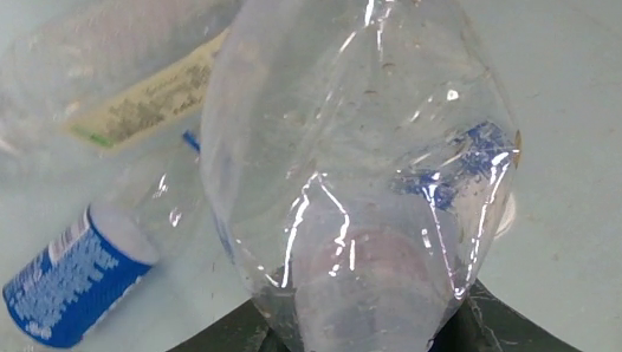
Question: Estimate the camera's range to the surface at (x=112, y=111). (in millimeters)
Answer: 366mm from the camera.

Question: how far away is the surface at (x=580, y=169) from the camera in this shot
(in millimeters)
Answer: Maybe 291mm.

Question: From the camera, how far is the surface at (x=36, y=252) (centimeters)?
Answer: Depth: 42.0cm.

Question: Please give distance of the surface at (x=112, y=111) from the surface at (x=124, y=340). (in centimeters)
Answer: It comes to 15.7cm.

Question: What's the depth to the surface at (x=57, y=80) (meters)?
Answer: The surface at (x=57, y=80) sits about 0.365m away.

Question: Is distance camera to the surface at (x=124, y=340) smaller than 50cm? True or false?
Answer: True

